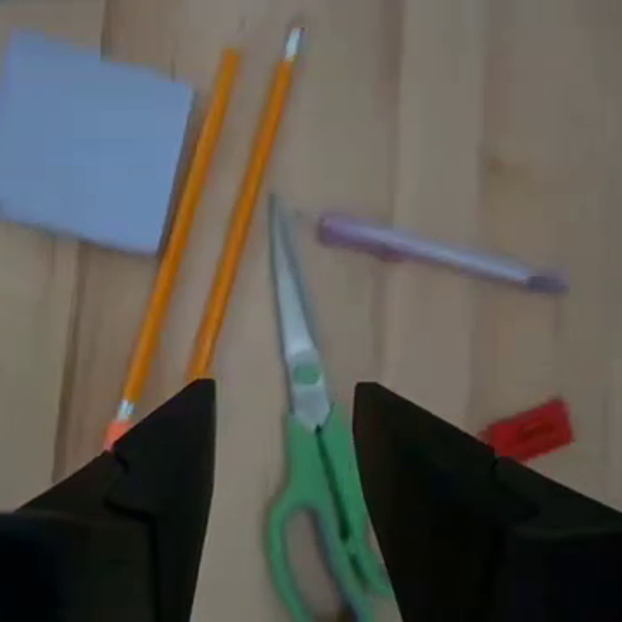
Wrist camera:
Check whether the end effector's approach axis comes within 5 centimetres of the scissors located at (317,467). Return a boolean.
False
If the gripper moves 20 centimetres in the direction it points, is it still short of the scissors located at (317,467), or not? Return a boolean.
False
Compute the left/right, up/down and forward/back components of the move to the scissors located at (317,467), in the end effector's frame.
Right 2.2 centimetres, down 8.8 centimetres, forward 10.8 centimetres
